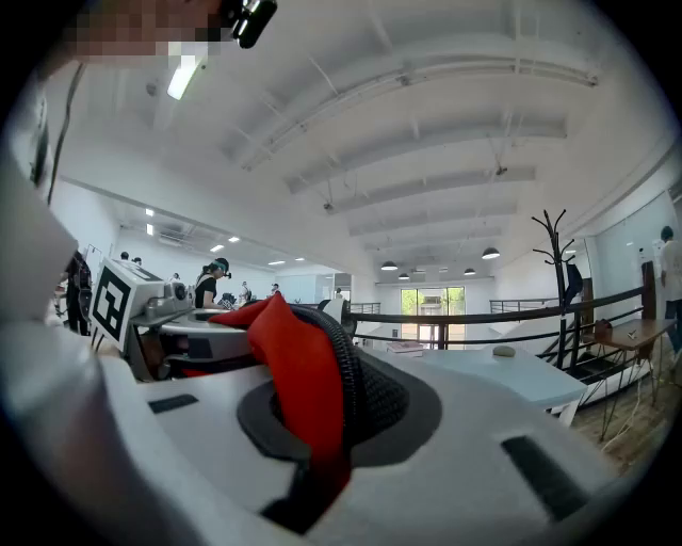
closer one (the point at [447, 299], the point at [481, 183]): The point at [481, 183]
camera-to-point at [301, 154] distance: 2.63 m
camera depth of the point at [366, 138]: 2.31 m
